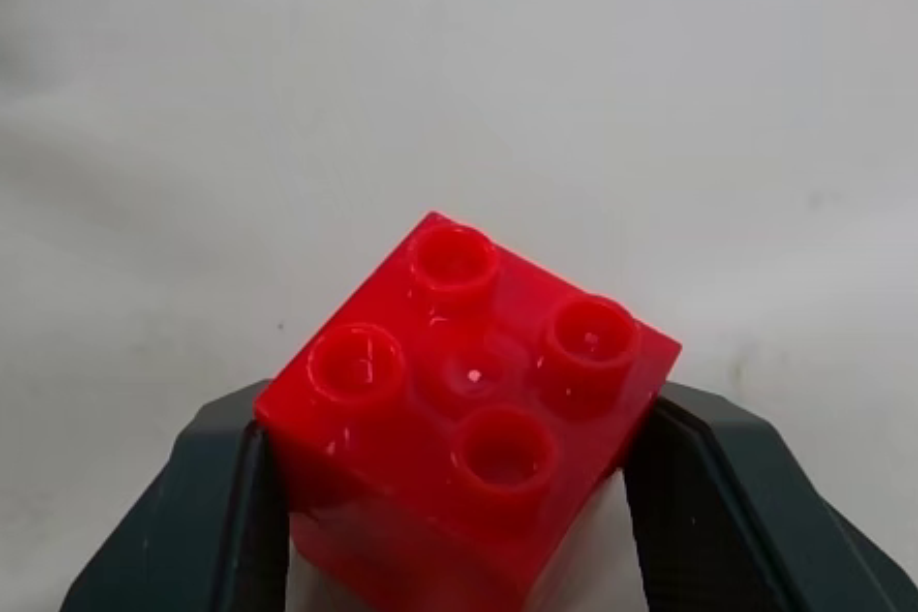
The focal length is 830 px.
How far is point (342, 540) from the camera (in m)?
0.091
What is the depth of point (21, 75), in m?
0.162
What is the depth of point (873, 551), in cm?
6.5
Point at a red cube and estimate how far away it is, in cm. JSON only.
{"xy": [455, 412], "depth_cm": 8.1}
